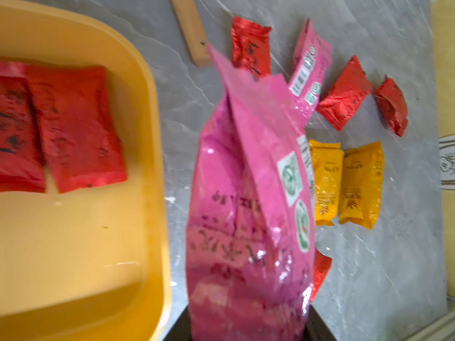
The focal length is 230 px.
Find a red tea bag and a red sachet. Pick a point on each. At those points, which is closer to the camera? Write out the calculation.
Red tea bag: pixel (82, 146), depth: about 18.9 cm
Red sachet: pixel (340, 103), depth: about 33.5 cm
Compare the depths: 18.9 < 33.5
Answer: red tea bag
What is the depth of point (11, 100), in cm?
17.0
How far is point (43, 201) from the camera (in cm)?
19.7
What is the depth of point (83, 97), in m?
0.188
